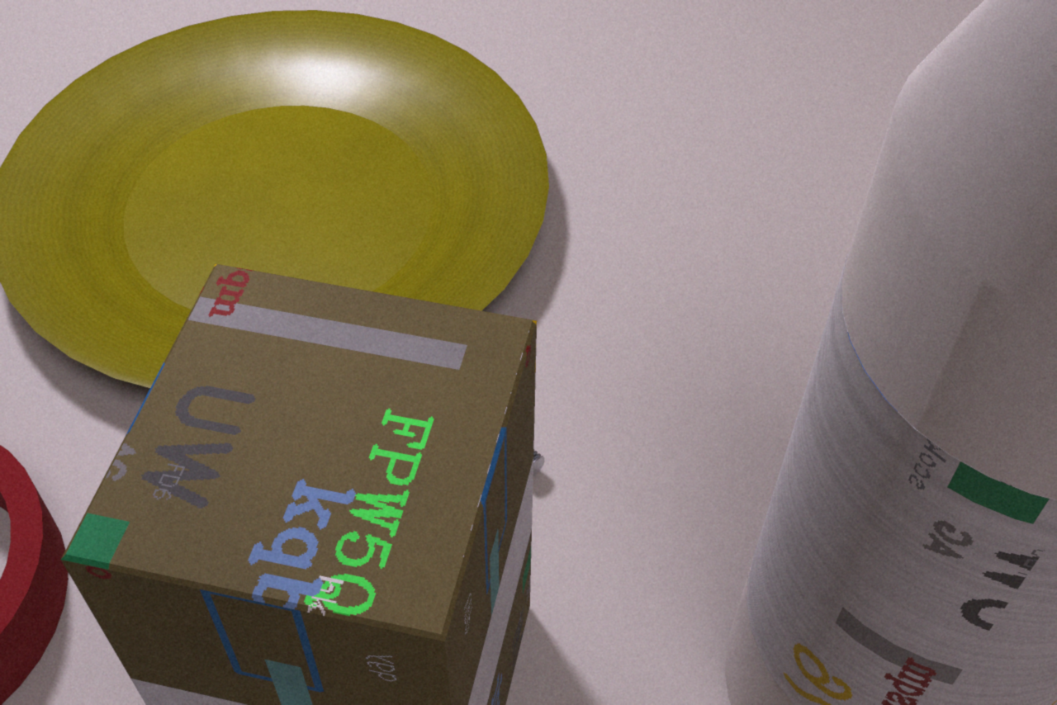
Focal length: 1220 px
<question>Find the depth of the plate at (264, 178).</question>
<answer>44.1 cm</answer>
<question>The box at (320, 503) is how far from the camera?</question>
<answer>21.6 cm</answer>
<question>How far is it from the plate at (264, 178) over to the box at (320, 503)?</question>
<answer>24.9 cm</answer>
